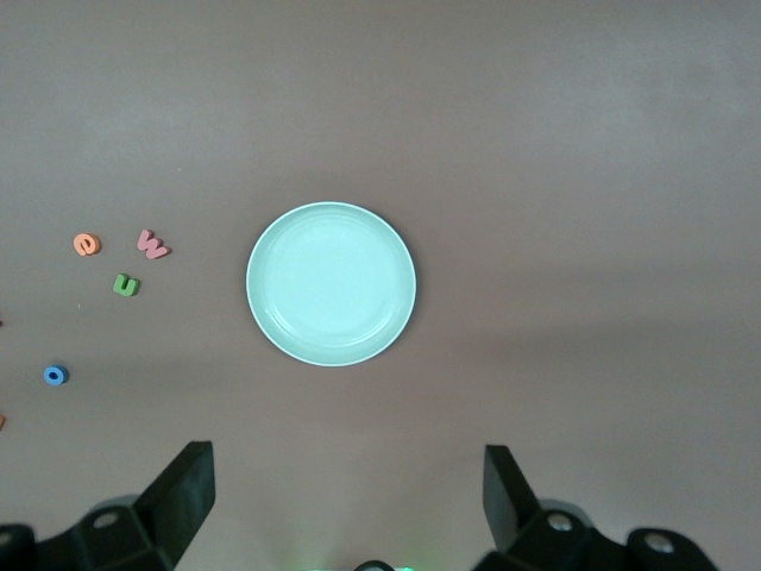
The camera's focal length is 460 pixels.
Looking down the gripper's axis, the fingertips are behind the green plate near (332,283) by 15.8in.
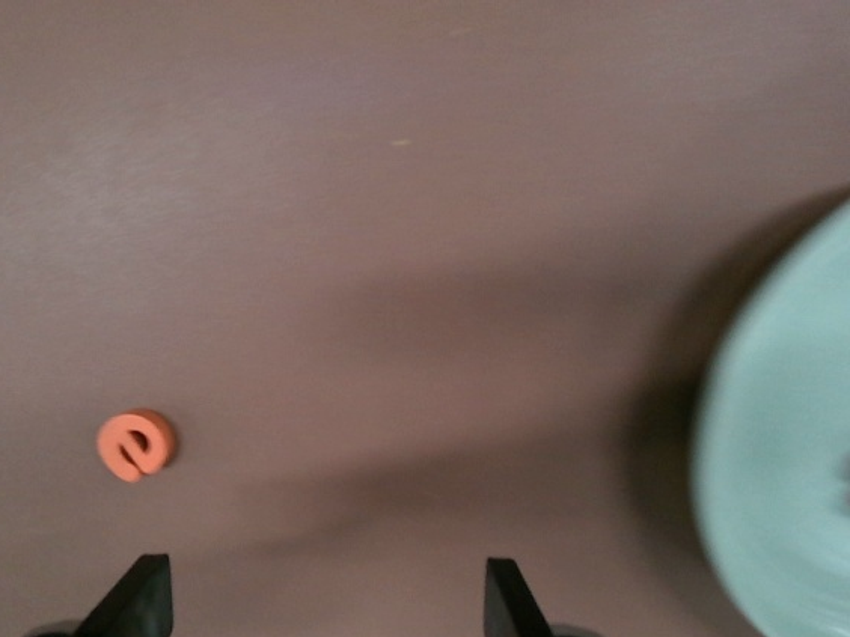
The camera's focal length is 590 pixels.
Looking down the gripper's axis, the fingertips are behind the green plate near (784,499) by 2.0in.
